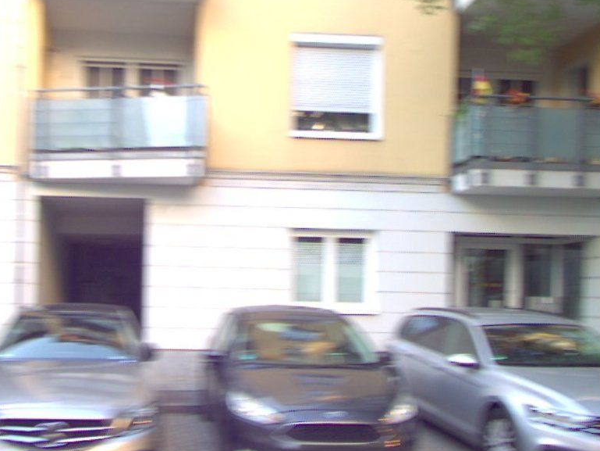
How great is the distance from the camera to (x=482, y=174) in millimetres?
12552

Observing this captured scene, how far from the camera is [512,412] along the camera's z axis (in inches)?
291

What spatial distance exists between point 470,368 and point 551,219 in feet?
19.8

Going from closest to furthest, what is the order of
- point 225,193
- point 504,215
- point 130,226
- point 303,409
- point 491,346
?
point 303,409, point 491,346, point 225,193, point 504,215, point 130,226

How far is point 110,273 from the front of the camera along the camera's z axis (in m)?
29.7

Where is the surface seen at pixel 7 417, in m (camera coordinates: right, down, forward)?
(-2.31, 1.45, 5.77)

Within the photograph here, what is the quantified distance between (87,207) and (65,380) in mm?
9155

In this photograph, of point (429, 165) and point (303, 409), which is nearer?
point (303, 409)

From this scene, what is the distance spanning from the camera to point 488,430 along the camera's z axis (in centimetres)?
783

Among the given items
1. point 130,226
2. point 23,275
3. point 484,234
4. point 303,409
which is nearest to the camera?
point 303,409

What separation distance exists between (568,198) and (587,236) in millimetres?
1220

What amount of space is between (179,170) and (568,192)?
6.52 meters

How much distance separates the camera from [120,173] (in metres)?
11.6

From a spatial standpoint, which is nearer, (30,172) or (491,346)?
(491,346)

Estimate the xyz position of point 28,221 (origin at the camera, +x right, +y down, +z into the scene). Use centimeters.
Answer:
(-429, -9, 1184)

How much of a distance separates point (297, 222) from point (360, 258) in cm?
127

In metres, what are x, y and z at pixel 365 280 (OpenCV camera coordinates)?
(1.04, 0.89, 13.18)

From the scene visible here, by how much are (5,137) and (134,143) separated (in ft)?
7.01

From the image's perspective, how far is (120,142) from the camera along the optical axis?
11639mm

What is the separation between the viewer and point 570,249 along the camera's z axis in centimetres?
1700

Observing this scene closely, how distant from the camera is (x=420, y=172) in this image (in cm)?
1323

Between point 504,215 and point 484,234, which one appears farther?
point 484,234

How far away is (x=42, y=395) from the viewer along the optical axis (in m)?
5.97
